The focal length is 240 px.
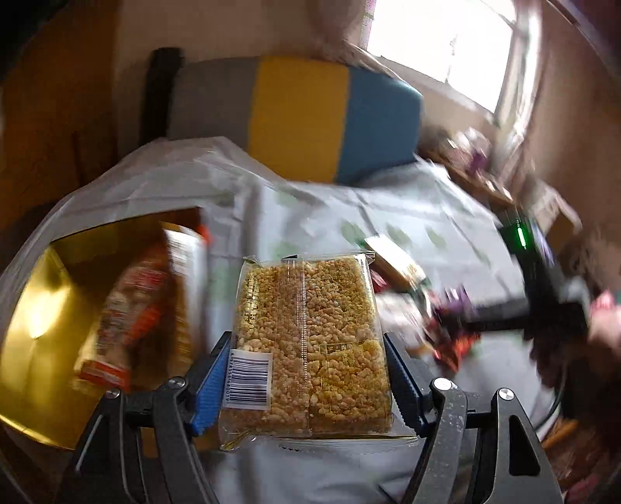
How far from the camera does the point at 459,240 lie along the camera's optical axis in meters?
0.436

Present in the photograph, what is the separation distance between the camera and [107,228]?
23.0cm

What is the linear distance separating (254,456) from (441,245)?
1.452ft

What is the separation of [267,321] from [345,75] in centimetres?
102.5

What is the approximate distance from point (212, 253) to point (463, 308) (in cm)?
31.1

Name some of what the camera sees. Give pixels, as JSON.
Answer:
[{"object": "clear-wrapped puffed-rice bar", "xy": [310, 345]}, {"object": "gold-lined box", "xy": [35, 309]}]

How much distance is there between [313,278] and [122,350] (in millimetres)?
178

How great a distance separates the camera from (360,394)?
0.082 metres

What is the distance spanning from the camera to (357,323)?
10.2 centimetres

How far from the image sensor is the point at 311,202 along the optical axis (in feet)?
1.335

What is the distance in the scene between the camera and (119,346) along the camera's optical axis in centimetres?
15.2

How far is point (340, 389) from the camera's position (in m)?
0.084

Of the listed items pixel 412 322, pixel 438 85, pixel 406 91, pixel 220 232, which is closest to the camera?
pixel 412 322

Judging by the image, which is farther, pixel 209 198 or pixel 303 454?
pixel 209 198

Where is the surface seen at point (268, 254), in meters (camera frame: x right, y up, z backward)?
(-0.048, 0.020, -0.287)

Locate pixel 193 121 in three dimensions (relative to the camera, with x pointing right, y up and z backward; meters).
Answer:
(-0.458, 0.597, -0.738)

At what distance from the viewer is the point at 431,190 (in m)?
0.778

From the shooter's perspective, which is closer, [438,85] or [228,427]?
[228,427]
